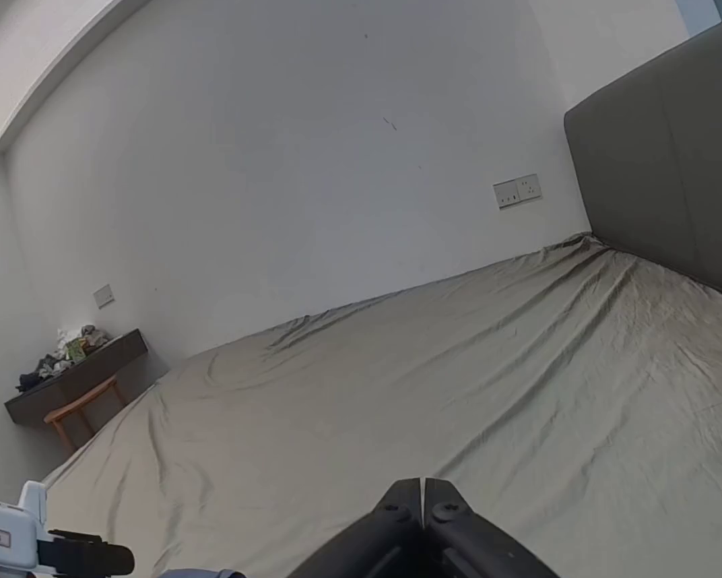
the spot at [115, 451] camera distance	3.1 feet
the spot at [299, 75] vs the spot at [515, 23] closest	the spot at [515, 23]
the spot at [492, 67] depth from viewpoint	4.1 feet
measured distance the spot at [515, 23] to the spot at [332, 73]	2.5 feet
